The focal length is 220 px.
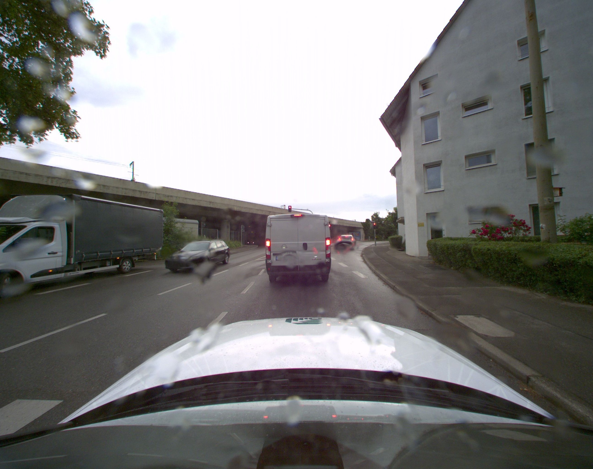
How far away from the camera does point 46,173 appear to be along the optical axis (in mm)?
19912

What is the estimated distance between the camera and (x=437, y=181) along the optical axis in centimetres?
1232

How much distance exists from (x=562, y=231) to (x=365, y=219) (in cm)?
7092

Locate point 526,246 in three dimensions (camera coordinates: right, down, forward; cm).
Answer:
(514, 30, 506)

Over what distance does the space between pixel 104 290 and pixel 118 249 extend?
152 inches

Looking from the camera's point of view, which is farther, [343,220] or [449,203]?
[343,220]

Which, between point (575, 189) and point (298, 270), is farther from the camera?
point (575, 189)

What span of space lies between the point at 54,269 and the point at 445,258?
14287 mm

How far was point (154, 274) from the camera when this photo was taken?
32.8ft

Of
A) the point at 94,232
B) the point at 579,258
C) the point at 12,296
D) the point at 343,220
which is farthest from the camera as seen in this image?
the point at 343,220

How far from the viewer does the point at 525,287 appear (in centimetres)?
528

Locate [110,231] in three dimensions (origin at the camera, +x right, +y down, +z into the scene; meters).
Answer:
(-8.13, -0.07, 9.48)

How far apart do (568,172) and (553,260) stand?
8281 mm

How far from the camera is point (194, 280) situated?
813 centimetres

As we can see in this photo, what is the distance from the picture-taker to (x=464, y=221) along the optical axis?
11.2 m

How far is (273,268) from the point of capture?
6765mm

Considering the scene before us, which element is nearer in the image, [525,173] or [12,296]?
[12,296]

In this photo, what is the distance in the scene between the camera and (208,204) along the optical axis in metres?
31.6

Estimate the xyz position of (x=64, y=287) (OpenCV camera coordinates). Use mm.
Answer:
(-8017, 1826, 7543)

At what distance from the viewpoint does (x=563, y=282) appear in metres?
4.35

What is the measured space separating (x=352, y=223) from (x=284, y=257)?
61.4 meters

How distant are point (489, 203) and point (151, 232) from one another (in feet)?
56.6

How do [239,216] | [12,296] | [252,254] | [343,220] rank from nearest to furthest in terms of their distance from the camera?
[12,296] < [252,254] < [239,216] < [343,220]
